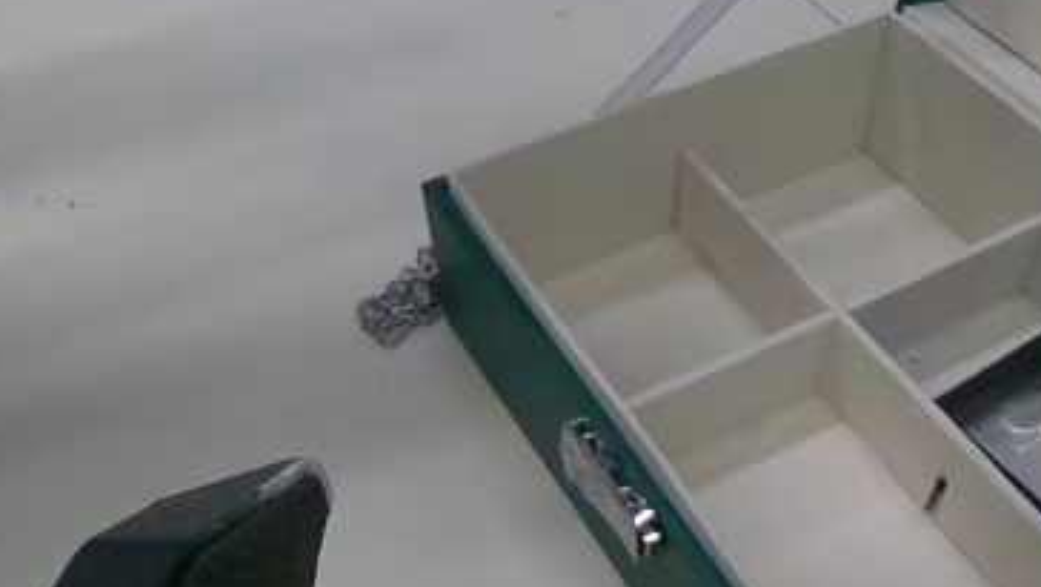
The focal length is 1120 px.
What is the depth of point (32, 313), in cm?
35.7
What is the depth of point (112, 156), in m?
0.405
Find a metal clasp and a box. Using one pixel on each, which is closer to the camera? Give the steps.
Metal clasp: at (596, 473), depth ≈ 25.5 cm
Box: at (722, 290), depth ≈ 34.9 cm
Compare the depths: 25.5 < 34.9
Closer: metal clasp
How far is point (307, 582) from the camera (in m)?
0.096
